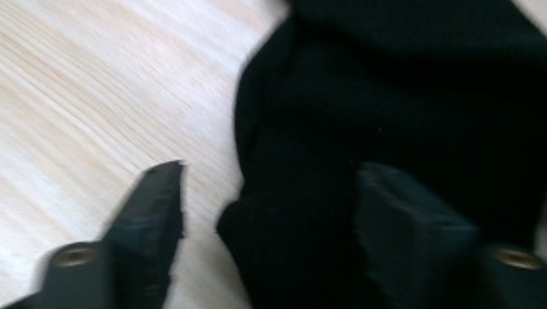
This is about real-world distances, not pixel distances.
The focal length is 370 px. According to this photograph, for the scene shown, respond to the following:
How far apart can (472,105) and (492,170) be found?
0.025 meters

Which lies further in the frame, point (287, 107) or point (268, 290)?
point (287, 107)

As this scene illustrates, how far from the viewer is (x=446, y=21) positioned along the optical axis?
150mm

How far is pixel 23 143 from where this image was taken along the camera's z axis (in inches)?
5.09

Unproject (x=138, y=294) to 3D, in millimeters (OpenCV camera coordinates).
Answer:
(-25, 26, 66)

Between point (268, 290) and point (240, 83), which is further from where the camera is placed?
point (240, 83)

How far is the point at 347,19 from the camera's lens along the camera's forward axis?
147 mm

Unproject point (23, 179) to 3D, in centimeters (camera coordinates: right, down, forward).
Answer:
(-8.9, 0.9, 12.4)

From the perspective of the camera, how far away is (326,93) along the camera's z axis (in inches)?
5.05

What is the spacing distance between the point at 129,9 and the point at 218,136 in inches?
2.76

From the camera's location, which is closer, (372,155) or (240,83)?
(372,155)

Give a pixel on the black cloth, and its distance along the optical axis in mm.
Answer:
(405, 90), 133 mm

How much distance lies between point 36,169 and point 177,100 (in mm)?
57

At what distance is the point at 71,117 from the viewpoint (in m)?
0.134

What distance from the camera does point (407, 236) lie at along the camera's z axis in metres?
0.074

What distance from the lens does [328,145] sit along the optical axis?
12.2 centimetres

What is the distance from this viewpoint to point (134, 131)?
134 millimetres
